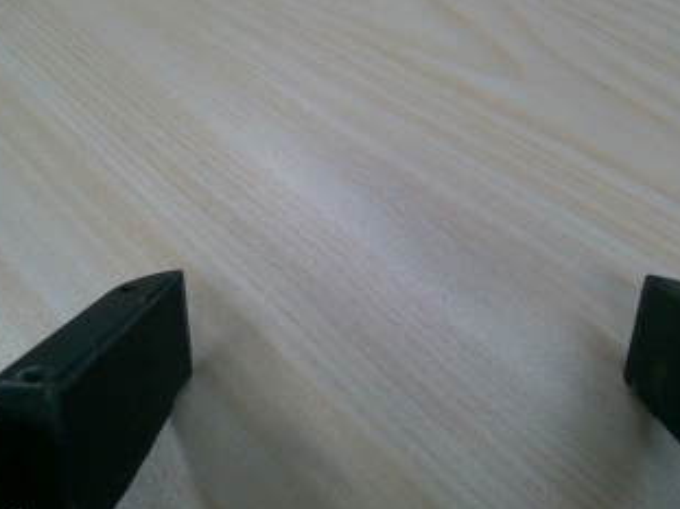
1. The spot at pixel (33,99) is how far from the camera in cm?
13.8 centimeters
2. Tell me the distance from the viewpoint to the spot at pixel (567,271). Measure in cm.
10.8 centimeters
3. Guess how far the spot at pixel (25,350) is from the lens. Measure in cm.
10.3 centimeters
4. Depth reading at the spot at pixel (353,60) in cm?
14.2 centimeters
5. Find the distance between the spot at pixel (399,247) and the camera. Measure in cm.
11.2 centimeters
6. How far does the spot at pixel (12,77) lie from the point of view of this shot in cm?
14.3 centimeters
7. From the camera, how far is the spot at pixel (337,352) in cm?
10.1 centimeters
